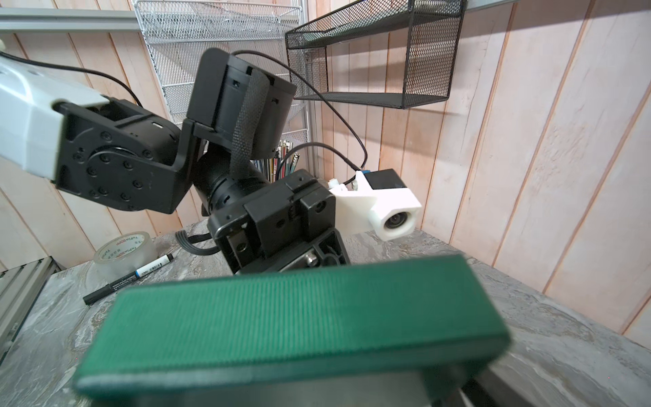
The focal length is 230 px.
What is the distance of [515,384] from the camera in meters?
0.255

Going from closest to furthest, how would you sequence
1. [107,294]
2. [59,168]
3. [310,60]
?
[59,168] → [107,294] → [310,60]

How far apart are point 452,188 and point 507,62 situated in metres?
0.204

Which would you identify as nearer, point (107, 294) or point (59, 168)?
point (59, 168)

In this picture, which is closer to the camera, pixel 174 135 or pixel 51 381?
pixel 174 135

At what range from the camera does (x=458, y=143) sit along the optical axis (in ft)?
1.397

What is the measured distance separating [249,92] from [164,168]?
0.074 m

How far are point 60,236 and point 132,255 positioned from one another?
0.739ft

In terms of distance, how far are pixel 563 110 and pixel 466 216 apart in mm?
199

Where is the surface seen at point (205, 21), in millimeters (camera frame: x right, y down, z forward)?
(-224, -351, 476)

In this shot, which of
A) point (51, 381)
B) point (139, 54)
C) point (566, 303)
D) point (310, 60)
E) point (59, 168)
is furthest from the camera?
point (310, 60)

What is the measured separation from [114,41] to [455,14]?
626mm

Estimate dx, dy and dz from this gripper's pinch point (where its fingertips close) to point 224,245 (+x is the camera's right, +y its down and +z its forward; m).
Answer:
(-0.048, -0.028, 0.027)

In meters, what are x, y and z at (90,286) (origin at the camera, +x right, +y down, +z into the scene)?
(-0.430, 0.155, 0.441)

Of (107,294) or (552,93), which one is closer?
(552,93)

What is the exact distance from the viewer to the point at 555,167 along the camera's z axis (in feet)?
1.051

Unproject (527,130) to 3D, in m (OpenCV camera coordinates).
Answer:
(0.320, -0.098, 0.337)

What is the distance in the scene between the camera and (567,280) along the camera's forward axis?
33.4 centimetres

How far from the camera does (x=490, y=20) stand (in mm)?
341

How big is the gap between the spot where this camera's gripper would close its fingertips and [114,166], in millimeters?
157

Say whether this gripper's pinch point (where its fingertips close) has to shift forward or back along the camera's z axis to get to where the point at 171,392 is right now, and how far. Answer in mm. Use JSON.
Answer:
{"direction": "back", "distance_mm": 57}

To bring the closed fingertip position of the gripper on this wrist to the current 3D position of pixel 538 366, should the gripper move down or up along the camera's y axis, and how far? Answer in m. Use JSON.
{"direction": "down", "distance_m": 0.131}

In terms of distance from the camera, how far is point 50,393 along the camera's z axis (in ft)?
0.941

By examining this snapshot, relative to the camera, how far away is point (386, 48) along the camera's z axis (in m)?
0.482

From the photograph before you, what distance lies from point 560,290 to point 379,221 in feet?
1.258

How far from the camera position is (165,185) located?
156 mm

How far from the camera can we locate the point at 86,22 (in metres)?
0.415
